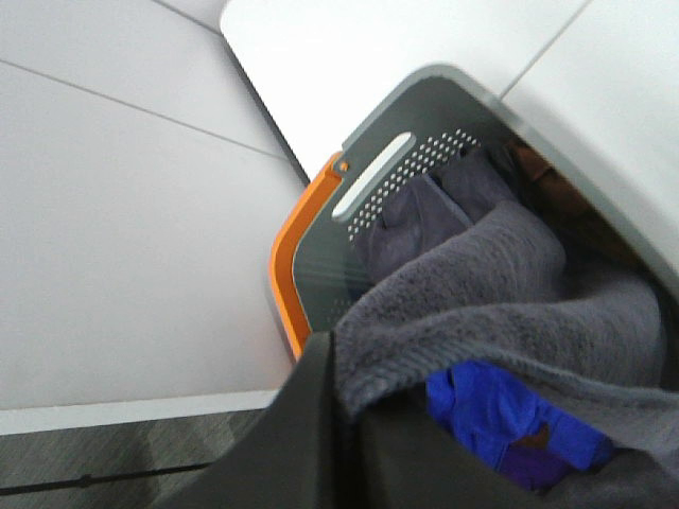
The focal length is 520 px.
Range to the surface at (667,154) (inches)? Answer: 18.9 inches
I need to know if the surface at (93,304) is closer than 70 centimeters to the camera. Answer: yep
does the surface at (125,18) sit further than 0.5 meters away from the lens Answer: yep
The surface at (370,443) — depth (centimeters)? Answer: 7.5 centimeters
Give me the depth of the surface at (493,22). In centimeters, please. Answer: 62.6 centimeters
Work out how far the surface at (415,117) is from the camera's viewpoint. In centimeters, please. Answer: 47.1 centimeters
